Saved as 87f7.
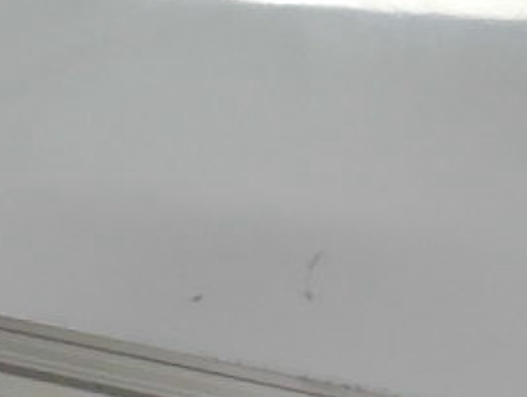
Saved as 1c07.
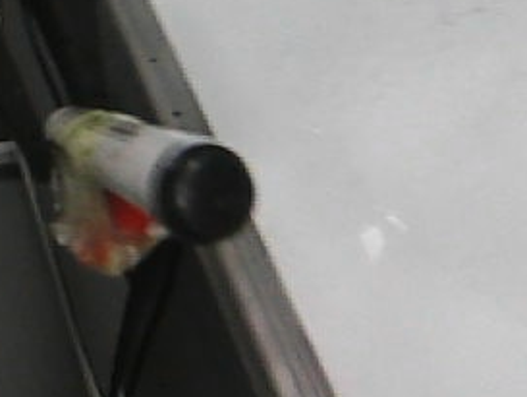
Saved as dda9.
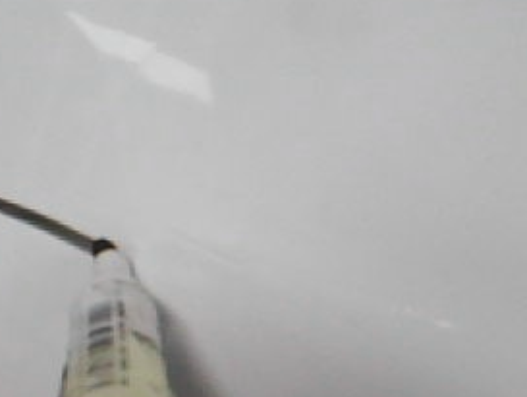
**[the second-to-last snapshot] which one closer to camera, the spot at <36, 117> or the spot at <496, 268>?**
The spot at <36, 117>.

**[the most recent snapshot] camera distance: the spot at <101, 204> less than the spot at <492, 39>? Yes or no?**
No.

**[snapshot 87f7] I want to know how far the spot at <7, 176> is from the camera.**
8.4 inches.

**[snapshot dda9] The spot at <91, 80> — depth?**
7.1 inches.

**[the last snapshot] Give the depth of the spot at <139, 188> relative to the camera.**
7.0 inches.

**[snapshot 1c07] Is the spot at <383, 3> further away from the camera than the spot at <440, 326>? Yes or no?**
Yes.

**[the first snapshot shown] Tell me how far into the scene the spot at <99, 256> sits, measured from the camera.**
8.3 inches.

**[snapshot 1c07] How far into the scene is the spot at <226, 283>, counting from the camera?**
14.2 inches.

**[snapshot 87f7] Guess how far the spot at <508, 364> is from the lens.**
8.1 inches.

